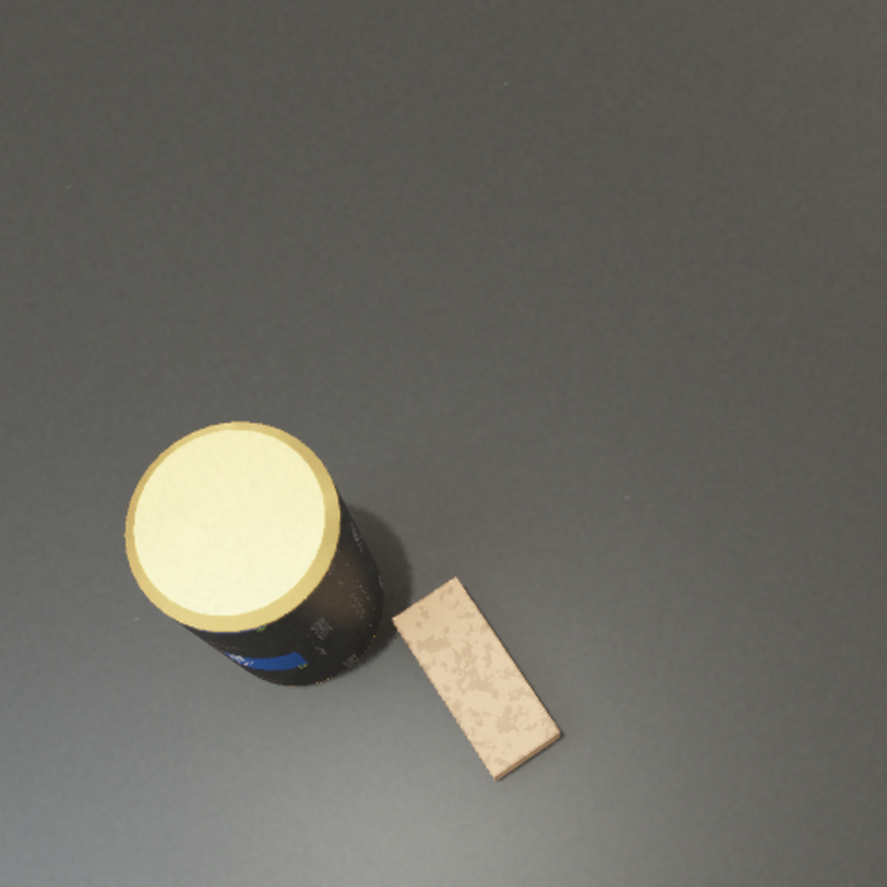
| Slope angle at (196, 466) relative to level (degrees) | 0 degrees |
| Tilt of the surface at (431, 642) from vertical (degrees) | 90 degrees |
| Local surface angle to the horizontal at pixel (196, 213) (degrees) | 0 degrees |
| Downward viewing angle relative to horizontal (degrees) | 71 degrees |
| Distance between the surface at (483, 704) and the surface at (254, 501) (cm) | 13 cm |
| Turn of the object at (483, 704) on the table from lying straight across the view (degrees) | 57 degrees |
